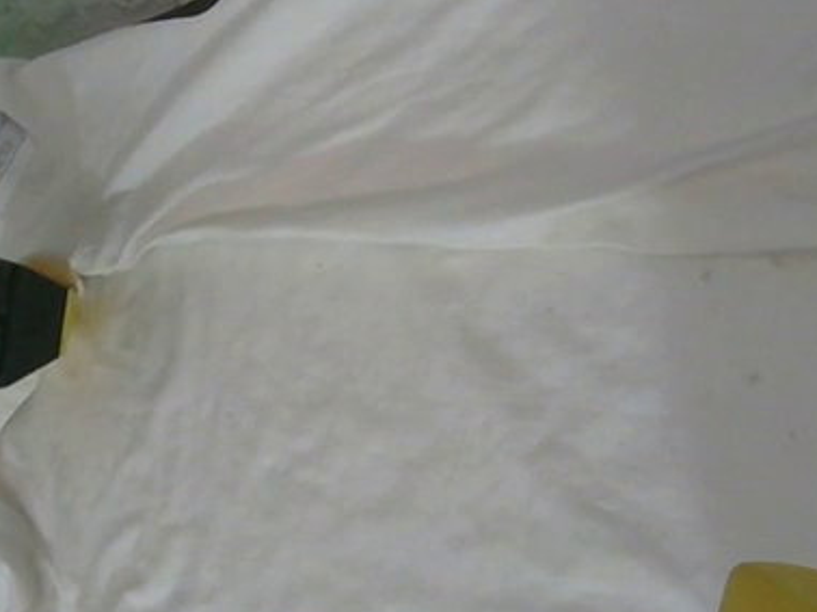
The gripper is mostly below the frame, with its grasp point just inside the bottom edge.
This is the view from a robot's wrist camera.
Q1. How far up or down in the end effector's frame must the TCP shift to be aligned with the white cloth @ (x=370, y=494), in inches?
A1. Down: 5.1 inches.

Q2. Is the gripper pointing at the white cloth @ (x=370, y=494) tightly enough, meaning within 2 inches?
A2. No

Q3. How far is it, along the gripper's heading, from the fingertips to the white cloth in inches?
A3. Approx. 7.1 inches.

